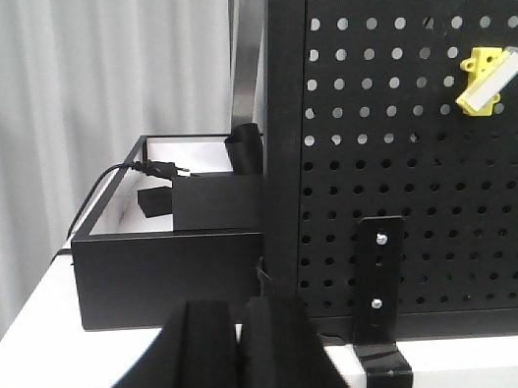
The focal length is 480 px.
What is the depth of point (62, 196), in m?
1.032
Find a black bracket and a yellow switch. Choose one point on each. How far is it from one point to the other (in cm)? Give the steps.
Black bracket: at (382, 298), depth ≈ 32.2 cm
Yellow switch: at (489, 74), depth ≈ 26.9 cm
Offset in the image plane ≈ 14.0 cm
Depth offset = 32.2 − 26.9 = 5.3 cm
Straight-line distance = √(offset in the image plane² + depth offset²) = √(14.0² + 5.3²) = 15.0 cm
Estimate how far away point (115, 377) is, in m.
0.309
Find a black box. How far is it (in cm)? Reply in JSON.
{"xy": [172, 260], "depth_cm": 34.2}
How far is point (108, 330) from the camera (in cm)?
35.8
